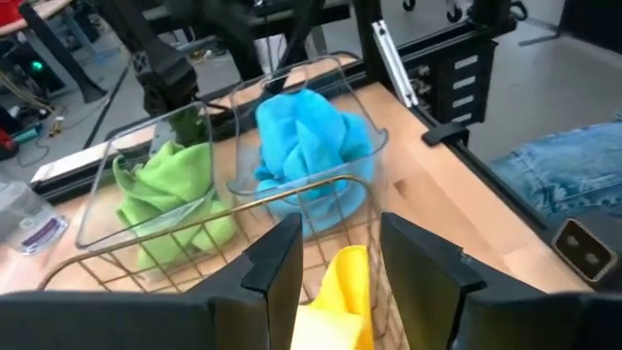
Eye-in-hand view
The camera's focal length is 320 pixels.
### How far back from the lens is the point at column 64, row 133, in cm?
310.1 centimeters

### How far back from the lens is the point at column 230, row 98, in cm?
64.5 centimeters

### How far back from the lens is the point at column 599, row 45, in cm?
177.0 centimeters

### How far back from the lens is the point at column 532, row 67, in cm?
182.0 centimeters

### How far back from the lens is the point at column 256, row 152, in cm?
53.0 centimeters

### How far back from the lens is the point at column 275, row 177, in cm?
38.3 centimeters

